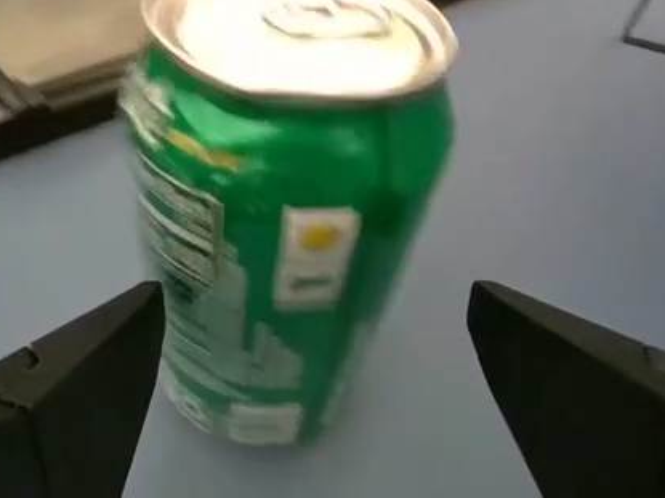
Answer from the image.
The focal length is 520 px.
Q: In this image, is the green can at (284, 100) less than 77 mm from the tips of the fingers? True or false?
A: true
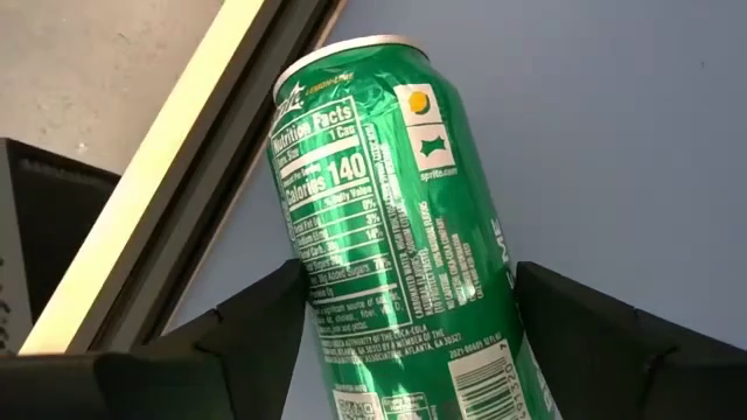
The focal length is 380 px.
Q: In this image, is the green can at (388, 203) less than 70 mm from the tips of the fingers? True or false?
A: true
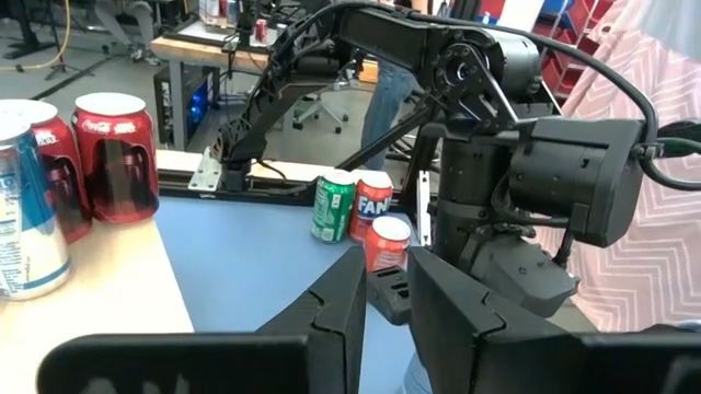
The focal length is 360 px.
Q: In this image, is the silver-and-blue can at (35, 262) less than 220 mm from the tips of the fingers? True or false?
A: false
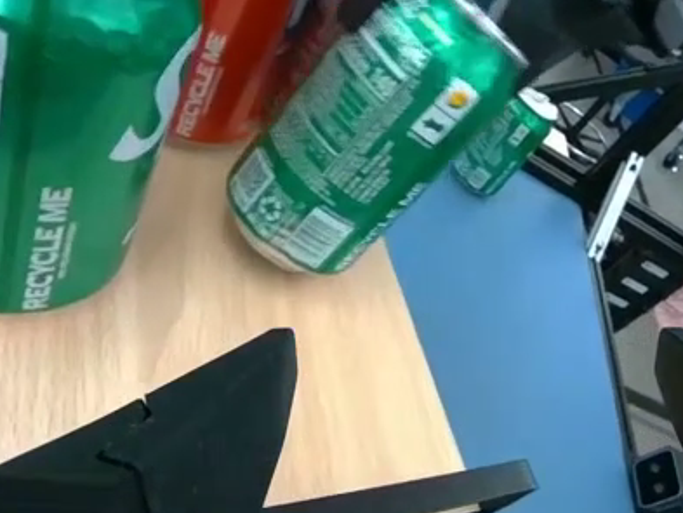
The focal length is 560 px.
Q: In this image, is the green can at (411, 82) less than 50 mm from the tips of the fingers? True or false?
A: false
